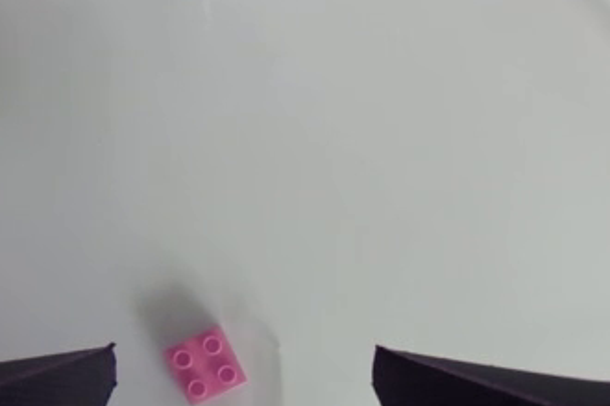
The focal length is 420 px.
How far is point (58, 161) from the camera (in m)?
0.25
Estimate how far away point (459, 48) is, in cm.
28.0
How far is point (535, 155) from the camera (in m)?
0.26
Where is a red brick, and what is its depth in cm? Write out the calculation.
Position in the image: (206, 364)
Opposite edges: (175, 379), (234, 351)
Size in pixels = √((234 - 175)² + (379 - 351)²) = 65 px
Actual size ≈ 3.3 cm
Depth = focal length × actual size / size in pixels = 420 × 3.3 / 65 = 21.3 cm
